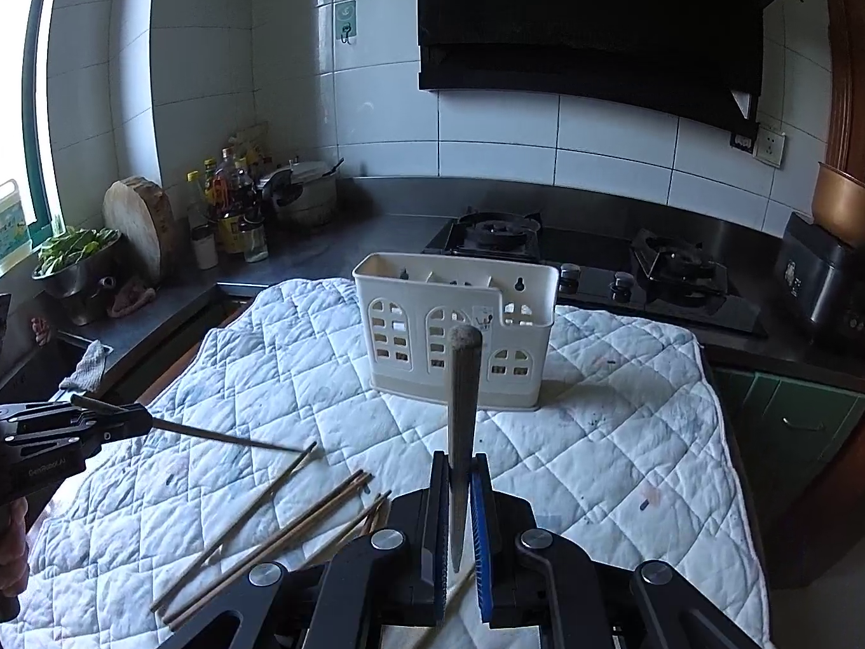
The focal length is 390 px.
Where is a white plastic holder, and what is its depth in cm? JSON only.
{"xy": [410, 297], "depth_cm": 35.4}
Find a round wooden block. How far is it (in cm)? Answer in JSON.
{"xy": [135, 204], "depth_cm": 61.8}
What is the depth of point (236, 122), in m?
0.931
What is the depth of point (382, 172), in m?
1.062
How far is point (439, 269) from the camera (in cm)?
39.9
